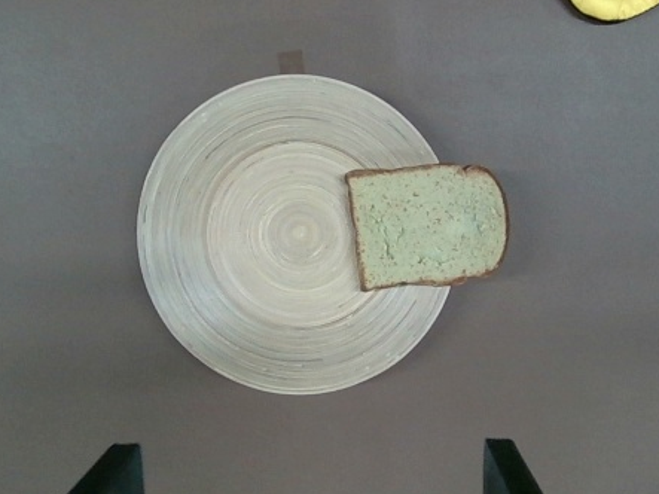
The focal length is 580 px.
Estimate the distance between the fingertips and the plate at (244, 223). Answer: 416mm.
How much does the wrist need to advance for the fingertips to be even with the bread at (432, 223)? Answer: 366mm.
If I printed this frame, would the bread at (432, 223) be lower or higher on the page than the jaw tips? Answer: Higher.
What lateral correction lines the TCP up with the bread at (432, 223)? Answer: 82mm right.
